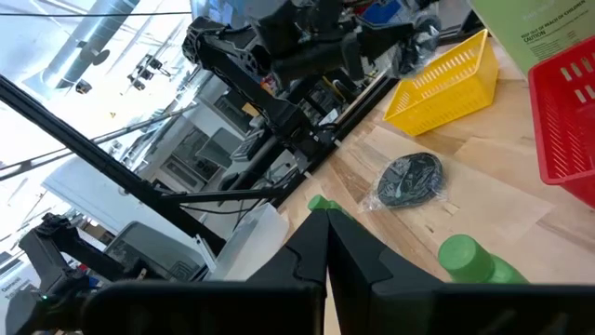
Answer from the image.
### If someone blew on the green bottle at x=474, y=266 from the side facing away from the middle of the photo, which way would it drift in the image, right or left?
Left

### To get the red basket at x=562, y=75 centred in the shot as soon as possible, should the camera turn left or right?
Right

